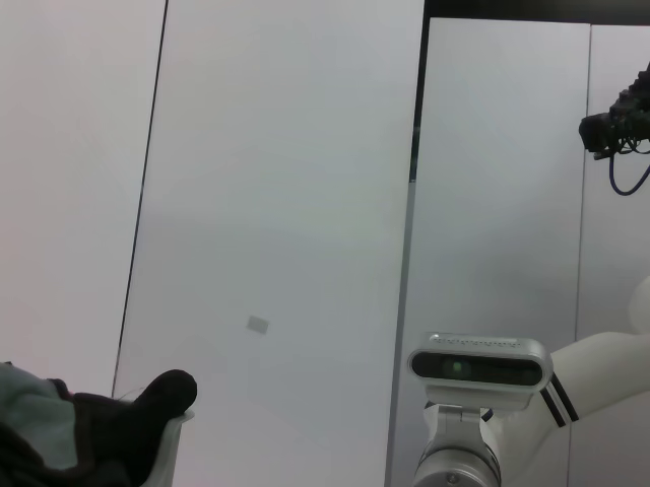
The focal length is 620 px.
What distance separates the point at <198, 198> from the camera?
The camera is 36.1 inches from the point at <198, 198>.
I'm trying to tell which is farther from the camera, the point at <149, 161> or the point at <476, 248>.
The point at <476, 248>.
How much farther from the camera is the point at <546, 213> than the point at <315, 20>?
About 18.5 inches further away.
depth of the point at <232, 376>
Roughly 35.0 inches.
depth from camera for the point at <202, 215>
Approximately 36.0 inches.
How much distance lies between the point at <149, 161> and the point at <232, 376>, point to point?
About 13.4 inches.
